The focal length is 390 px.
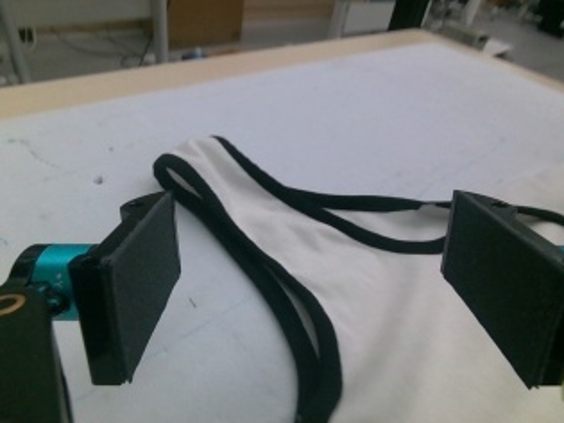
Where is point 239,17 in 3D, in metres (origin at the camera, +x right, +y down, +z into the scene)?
(-0.256, -1.155, 2.300)

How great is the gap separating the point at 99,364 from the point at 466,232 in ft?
0.293

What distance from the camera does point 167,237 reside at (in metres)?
0.101

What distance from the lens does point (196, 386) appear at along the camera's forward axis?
0.471 feet

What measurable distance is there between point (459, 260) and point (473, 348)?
0.305 ft

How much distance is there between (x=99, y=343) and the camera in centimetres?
7.3

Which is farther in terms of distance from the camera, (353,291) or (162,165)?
(162,165)

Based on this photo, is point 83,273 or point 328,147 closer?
point 83,273

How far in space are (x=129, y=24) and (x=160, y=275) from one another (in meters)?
2.497

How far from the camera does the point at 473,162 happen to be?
0.304 m

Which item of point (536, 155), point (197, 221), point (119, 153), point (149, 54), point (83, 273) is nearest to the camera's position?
point (83, 273)

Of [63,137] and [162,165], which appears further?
[63,137]

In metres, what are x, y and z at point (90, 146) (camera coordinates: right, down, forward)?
(-0.123, -0.042, 0.248)

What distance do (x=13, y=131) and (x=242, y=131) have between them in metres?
0.150

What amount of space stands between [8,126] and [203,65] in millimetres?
182

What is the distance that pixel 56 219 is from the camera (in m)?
0.196

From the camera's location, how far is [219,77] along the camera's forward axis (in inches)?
14.02

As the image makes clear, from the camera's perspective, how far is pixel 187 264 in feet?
0.611

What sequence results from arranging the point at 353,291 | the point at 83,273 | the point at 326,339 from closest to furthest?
1. the point at 83,273
2. the point at 326,339
3. the point at 353,291

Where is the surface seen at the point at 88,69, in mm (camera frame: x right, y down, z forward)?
(-934, -687, 1856)

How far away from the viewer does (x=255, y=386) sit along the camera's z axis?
14.7cm

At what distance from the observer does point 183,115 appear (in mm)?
294

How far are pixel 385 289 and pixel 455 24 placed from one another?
10.482 ft
